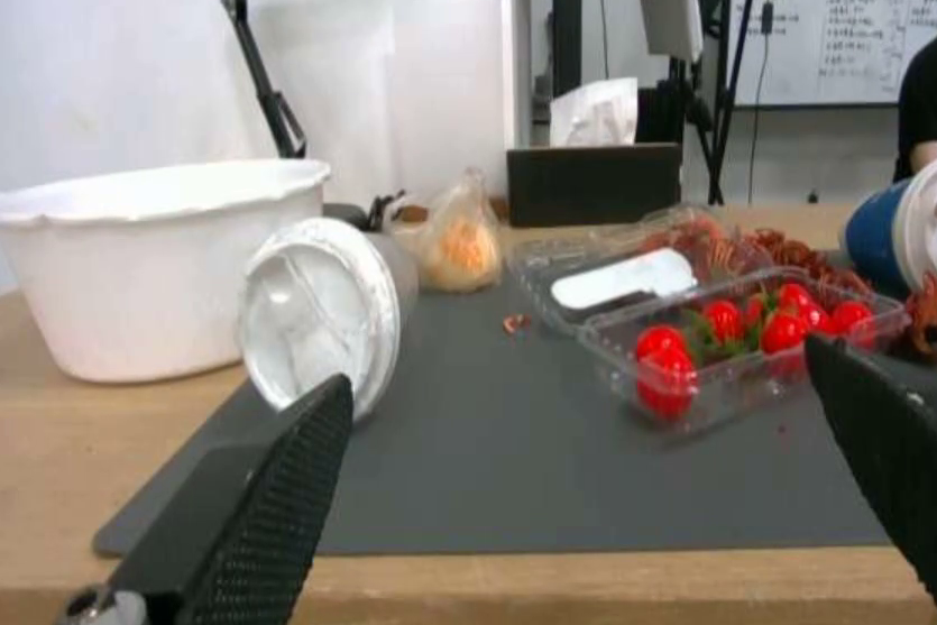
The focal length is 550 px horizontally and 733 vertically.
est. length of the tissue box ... 228 mm
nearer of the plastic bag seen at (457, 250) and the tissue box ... the plastic bag
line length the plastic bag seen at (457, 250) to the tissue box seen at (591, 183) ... 287 mm
